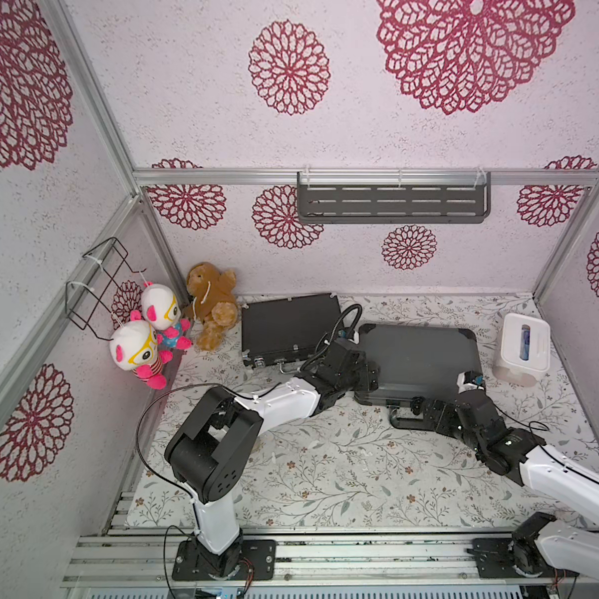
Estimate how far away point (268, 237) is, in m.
1.114
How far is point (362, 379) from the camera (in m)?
0.858
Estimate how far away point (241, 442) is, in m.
0.484
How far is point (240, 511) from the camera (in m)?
0.820
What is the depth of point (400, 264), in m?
1.201
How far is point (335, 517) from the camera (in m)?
0.813
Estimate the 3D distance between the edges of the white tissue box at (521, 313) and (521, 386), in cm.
21.2
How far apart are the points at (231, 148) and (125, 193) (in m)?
0.304
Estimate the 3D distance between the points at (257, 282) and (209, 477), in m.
0.848
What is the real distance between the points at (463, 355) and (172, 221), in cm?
89.0
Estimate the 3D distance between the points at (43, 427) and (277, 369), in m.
0.520
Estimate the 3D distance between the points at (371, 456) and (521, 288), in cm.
79.1
